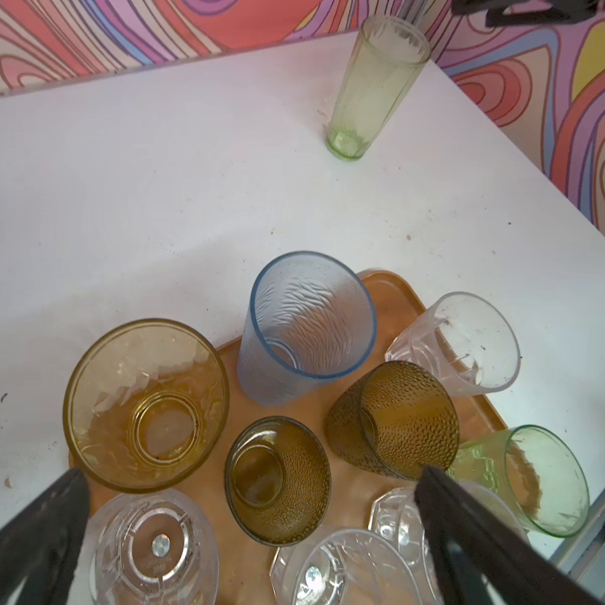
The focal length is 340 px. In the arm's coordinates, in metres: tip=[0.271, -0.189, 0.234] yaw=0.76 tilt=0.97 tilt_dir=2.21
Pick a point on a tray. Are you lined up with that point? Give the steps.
Tray: pixel (358, 486)
Where the gripper would land if it went straight down: (202, 492)
Offset right in the picture ≈ 0.141 m
Offset up in the picture ≈ 0.004 m
Picture right, in the arm's axes = (cos(yaw), sin(yaw)) = (cos(0.76), sin(0.76)) = (0.725, 0.689)
Picture up, in the arm's axes = (-sin(yaw), cos(yaw)) = (-0.689, 0.725)
Move = offset right × picture right + offset up × picture up = 0.141 × (0.725, 0.689) + 0.004 × (-0.689, 0.725) = (0.099, 0.100) m
Target = tip + move = (0.271, -0.189) + (0.099, 0.100) = (0.370, -0.089) m
Length of the move = √(0.099² + 0.100²) = 0.141 m
Lined up (within 0.02 m)? 0.141 ≥ 0.02, so no
